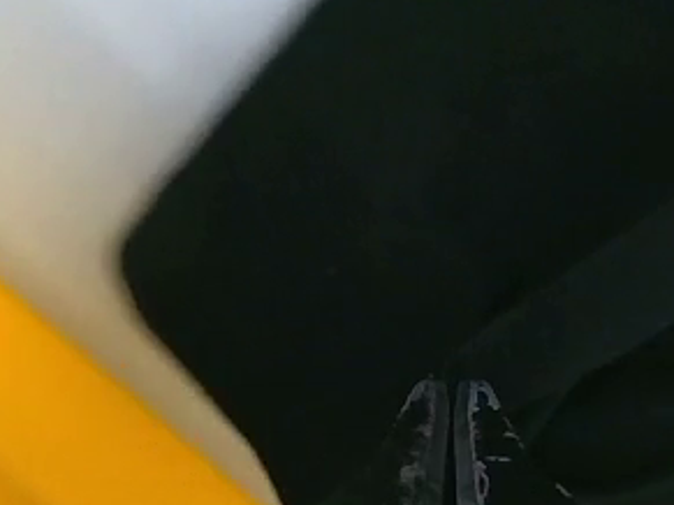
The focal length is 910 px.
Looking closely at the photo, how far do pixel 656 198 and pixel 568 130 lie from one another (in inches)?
0.77

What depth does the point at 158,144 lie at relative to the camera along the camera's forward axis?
0.187m

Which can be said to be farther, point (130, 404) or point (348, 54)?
point (130, 404)

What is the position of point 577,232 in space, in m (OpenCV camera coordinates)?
(0.044, -0.004, 0.161)

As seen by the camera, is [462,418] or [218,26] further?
[218,26]

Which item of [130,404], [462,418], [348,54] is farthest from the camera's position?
[130,404]

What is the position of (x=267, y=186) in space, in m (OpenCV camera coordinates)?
(-0.013, -0.013, 0.180)

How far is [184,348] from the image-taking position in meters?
0.203

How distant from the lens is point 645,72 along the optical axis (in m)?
0.146

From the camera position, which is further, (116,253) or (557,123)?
(116,253)

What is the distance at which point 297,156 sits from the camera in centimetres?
17.6

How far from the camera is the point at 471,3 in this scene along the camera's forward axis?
153 millimetres

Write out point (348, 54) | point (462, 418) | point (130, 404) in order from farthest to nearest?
point (130, 404) > point (348, 54) > point (462, 418)

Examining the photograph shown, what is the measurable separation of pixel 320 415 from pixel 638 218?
82 mm

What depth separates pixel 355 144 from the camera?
0.170 m

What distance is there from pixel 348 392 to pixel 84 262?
0.063m

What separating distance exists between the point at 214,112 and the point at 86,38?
29 millimetres

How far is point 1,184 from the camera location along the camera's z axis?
0.667 ft

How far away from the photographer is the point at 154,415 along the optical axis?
0.214 m

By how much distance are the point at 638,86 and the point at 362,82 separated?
49mm

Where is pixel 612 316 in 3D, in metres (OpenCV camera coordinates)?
(0.050, 0.011, 0.161)

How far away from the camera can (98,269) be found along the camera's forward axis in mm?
203
